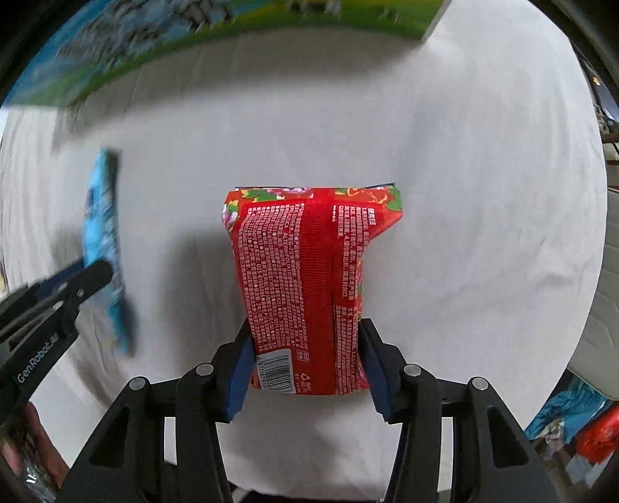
The distance between the lens and the red printed snack packet at 305,278 is 81 millimeters.
The blue sachet at 104,238 sits 113 millimeters from the camera.
The z-distance from the camera to the spot at pixel 132,207 is 104 millimeters.
The segment joining the blue sachet at 104,238 and the red printed snack packet at 305,278 has a length of 137 millimeters.
